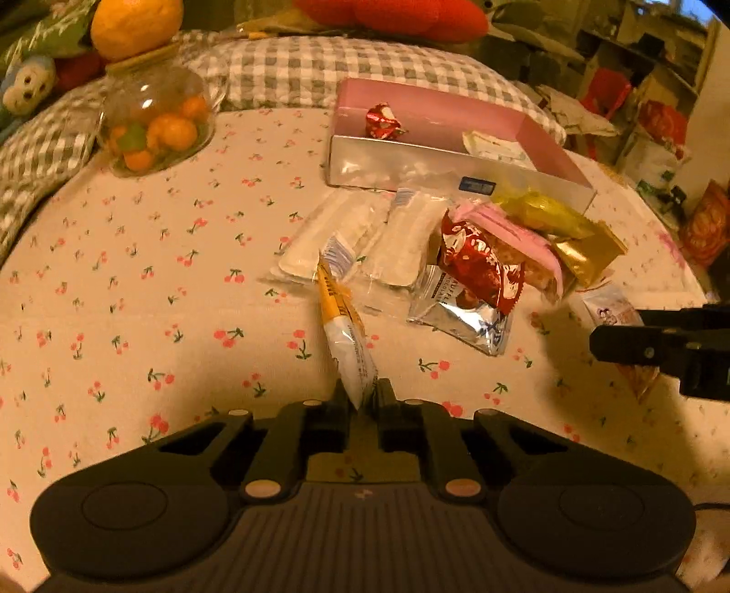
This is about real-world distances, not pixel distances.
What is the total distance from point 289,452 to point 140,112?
0.348 metres

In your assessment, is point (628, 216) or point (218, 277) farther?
point (628, 216)

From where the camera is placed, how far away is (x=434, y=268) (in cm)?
20.5

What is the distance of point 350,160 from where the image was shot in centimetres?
25.5

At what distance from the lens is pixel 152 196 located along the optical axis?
25.8 centimetres

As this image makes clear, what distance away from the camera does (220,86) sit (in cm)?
33.6

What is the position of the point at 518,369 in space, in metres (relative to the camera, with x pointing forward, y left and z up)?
(0.184, -0.093, -0.036)

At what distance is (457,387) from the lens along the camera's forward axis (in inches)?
6.96

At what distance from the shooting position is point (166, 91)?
25.1cm

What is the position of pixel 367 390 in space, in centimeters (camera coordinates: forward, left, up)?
(13.2, -0.2, -3.2)

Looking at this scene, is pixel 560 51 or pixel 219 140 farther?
pixel 560 51

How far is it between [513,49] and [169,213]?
6.983 ft

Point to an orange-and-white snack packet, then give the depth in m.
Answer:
(342,329), 0.133 m

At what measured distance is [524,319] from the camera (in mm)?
208

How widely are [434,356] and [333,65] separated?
0.398 meters

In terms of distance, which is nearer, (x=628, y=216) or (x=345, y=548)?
(x=345, y=548)

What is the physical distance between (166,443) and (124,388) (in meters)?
0.120

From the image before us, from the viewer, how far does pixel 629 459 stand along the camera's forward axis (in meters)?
0.150
